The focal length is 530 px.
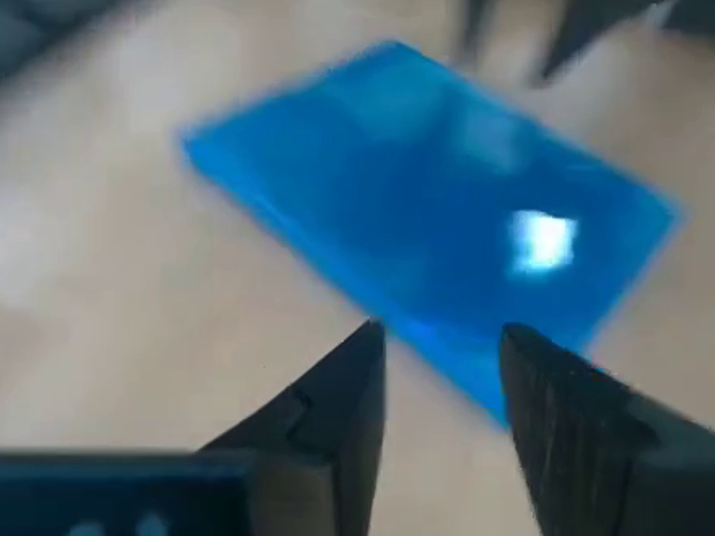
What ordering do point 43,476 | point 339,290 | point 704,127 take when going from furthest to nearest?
point 704,127
point 339,290
point 43,476

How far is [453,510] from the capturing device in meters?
0.150

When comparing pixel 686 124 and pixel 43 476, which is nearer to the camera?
pixel 43 476

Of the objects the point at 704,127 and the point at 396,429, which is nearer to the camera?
the point at 396,429

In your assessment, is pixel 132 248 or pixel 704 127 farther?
pixel 704 127

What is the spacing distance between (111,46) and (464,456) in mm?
283

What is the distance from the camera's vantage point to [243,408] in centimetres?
16.9

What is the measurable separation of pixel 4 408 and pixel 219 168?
0.114 meters

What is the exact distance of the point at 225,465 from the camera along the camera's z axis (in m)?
0.036

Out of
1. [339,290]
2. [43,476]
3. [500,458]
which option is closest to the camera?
[43,476]

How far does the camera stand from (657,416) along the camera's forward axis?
2.56 inches

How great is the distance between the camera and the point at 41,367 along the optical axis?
176mm

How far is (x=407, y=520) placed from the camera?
0.485ft

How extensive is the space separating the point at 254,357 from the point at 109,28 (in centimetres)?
23.8

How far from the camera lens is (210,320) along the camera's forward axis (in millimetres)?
189

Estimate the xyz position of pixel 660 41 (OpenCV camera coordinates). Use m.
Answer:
(0.201, -0.150, 0.336)

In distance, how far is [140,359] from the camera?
17.8 centimetres

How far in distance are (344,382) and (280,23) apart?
0.985ft

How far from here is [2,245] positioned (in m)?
0.208

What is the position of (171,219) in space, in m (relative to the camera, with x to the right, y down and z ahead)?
(-0.074, -0.020, 0.219)

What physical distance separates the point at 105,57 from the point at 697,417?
1.059 ft

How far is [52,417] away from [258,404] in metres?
0.061

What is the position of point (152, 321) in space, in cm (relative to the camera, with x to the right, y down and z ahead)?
(-7.1, 1.9, 18.8)
